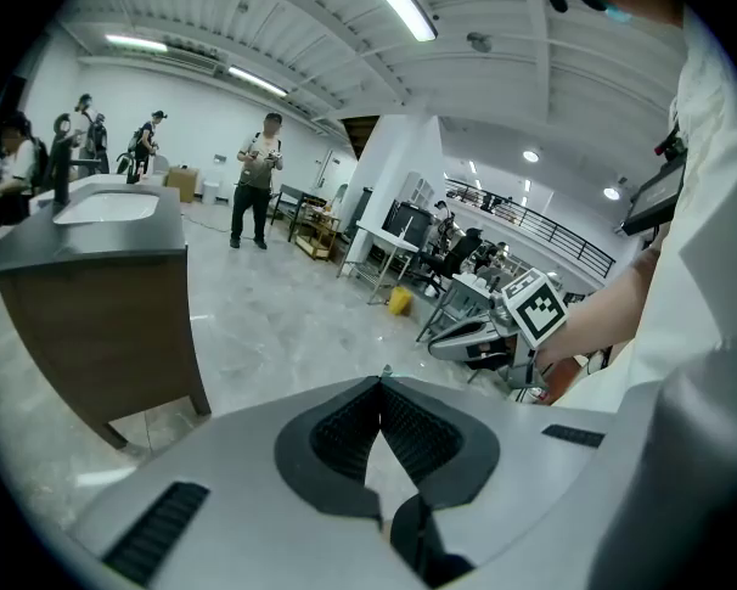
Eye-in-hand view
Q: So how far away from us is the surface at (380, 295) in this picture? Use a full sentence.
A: The camera is separated from the surface at (380, 295) by 238 centimetres.
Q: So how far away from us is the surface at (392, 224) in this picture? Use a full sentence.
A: The camera is separated from the surface at (392, 224) by 249 centimetres.
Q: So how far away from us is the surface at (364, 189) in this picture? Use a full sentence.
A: The camera is separated from the surface at (364, 189) by 274 centimetres.
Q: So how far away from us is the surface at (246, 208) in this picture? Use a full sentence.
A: The camera is separated from the surface at (246, 208) by 179 centimetres.
